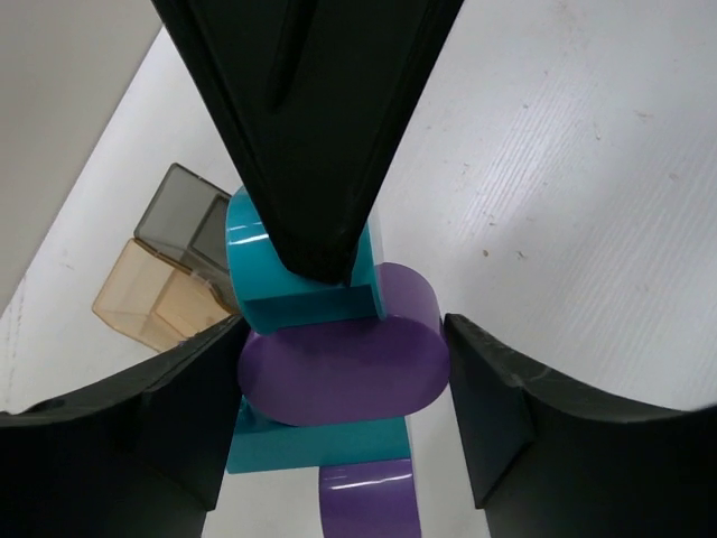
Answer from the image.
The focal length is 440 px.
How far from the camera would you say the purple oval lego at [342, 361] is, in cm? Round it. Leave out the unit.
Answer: 12
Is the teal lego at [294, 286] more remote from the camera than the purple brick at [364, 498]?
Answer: no
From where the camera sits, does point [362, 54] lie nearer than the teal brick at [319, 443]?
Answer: yes
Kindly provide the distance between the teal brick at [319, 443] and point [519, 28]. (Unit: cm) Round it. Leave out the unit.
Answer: 39
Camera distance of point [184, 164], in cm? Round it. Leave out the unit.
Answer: 48
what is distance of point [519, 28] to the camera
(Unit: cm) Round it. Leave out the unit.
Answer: 38
